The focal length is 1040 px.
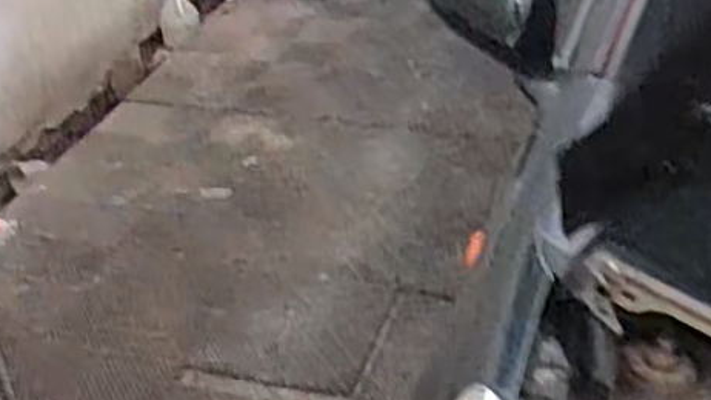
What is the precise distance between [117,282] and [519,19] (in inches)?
58.93

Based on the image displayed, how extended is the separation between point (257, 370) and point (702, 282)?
1469mm

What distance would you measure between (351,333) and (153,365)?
477 mm

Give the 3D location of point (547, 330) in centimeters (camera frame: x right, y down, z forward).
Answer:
(20.1, 13.6, 108.2)

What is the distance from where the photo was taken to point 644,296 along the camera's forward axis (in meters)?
1.040

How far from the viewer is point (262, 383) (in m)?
2.324

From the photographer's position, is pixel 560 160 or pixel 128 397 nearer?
pixel 560 160

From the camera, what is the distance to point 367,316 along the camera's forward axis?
2.521 metres

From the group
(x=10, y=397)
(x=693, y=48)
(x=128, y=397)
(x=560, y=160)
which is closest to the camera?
(x=693, y=48)

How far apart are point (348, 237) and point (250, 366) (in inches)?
20.72

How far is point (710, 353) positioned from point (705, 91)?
1.185 feet

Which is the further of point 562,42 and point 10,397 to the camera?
point 10,397

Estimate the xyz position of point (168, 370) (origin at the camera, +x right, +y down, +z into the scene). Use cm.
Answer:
(-43.9, 39.9, 240.8)

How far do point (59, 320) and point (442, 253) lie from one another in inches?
37.70

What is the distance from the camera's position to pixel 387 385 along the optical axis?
2.307 meters

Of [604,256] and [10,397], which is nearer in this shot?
[604,256]

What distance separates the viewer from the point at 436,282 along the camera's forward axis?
2523 mm

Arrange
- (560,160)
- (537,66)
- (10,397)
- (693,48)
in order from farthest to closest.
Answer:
(10,397) → (537,66) → (560,160) → (693,48)

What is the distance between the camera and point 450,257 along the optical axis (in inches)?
100.82

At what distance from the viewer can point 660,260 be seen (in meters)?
1.070

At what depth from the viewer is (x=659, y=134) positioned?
89.6cm

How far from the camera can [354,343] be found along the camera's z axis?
96.37 inches

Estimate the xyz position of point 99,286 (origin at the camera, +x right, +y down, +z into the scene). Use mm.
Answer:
(-667, 227, 2681)
